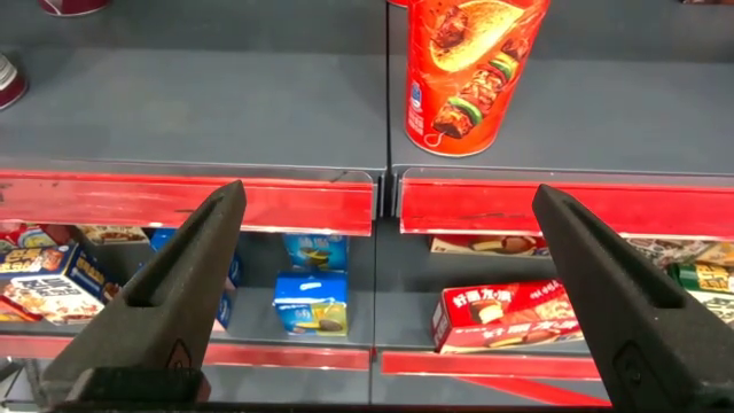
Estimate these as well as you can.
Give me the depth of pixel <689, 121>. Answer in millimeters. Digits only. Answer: 263
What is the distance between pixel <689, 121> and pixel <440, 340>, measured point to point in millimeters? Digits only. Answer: 381
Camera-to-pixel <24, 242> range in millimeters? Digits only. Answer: 575
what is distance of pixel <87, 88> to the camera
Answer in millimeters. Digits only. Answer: 304
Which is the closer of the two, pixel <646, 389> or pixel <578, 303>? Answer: pixel <646, 389>
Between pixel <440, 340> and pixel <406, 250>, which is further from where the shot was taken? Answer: pixel <406, 250>
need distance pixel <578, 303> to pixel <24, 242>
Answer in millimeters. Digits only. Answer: 752
